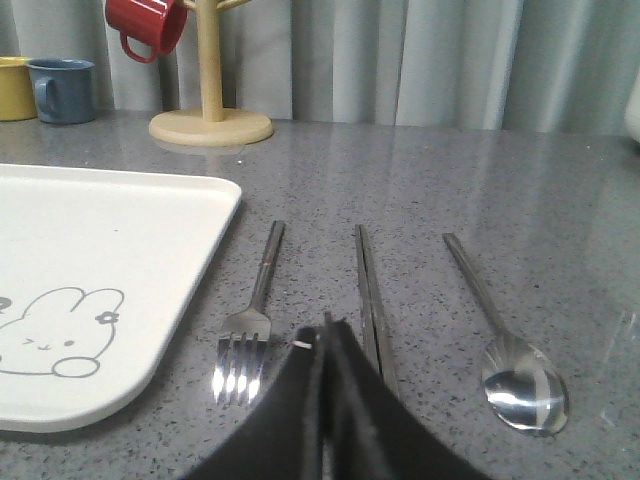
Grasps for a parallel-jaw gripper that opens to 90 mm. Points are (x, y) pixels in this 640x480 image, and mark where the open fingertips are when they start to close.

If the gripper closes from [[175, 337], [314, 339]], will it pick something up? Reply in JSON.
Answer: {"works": false, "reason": "blocked"}

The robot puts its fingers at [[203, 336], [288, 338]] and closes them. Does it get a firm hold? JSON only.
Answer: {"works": true}

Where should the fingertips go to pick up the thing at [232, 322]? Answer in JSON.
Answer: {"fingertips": [[197, 340], [292, 344]]}

